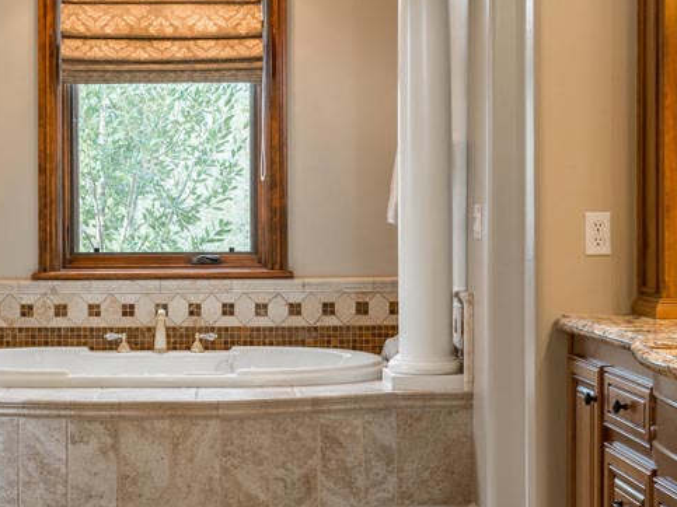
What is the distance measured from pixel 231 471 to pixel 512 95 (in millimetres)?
1555

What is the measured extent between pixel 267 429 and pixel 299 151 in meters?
1.78

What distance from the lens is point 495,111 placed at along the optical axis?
421 centimetres

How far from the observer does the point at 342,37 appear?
5767mm

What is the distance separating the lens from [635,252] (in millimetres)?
3424

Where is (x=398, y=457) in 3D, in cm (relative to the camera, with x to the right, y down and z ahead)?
(21, 71, 451)

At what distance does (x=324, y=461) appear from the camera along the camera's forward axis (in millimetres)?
4431

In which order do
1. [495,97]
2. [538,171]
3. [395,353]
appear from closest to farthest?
[538,171] < [495,97] < [395,353]

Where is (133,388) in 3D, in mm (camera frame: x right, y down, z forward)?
(-729, 483, 4543)

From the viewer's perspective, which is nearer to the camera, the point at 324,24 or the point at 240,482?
the point at 240,482

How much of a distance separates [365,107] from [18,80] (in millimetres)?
1565

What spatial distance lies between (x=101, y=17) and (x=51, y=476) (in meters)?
2.32

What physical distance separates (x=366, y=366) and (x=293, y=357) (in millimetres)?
813

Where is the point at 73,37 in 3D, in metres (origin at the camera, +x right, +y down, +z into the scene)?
(-1.19, -0.98, 5.69)

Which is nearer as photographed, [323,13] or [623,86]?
[623,86]

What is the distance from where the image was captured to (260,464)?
14.3ft

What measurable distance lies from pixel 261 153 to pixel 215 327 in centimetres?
83

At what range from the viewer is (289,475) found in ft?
14.4

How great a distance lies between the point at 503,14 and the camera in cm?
419

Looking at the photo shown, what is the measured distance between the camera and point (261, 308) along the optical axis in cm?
572

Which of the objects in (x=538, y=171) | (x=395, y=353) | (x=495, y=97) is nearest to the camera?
(x=538, y=171)

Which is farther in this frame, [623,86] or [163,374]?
[163,374]

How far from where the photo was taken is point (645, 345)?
8.78ft
